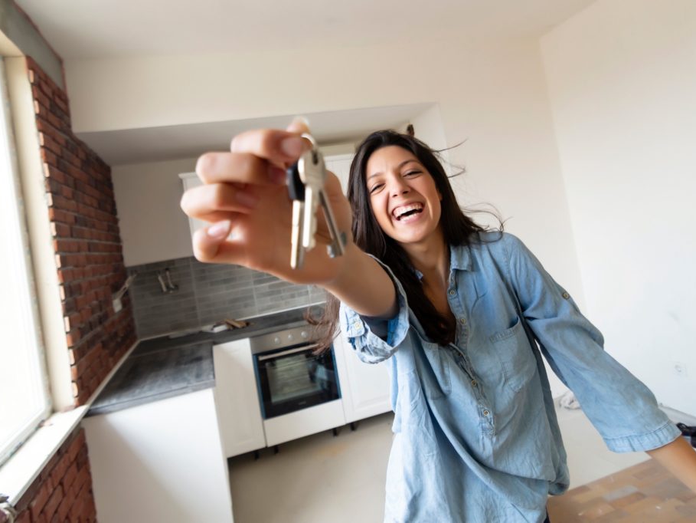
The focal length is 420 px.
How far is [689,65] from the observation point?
2.12 m

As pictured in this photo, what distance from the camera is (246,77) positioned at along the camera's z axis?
255 cm

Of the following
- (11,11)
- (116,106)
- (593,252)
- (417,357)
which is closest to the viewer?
(417,357)

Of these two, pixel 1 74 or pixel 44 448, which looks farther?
pixel 1 74

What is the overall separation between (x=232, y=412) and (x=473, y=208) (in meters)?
2.12

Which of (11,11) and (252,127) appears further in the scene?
(252,127)

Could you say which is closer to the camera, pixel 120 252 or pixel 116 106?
pixel 116 106

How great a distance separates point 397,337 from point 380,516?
188 cm

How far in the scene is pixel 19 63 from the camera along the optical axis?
6.00ft

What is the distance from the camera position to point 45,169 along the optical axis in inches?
73.3

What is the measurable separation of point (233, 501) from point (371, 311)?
2354 millimetres

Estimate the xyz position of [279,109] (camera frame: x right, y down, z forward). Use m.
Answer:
(-0.42, -0.93, 2.57)

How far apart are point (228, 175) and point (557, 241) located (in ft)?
10.1

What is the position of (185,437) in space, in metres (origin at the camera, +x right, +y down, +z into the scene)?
(-0.75, 0.81, 1.97)

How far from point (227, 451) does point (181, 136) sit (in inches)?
81.2

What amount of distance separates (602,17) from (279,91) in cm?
202

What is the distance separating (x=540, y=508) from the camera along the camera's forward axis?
81 cm

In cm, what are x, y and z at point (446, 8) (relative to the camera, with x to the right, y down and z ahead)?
(57, -146, 241)

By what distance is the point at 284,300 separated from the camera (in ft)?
11.8

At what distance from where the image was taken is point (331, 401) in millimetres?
3041

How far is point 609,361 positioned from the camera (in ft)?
2.72

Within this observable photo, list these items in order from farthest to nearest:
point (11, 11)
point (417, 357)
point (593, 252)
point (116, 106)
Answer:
point (593, 252) → point (116, 106) → point (11, 11) → point (417, 357)

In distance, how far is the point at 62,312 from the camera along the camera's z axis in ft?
6.06
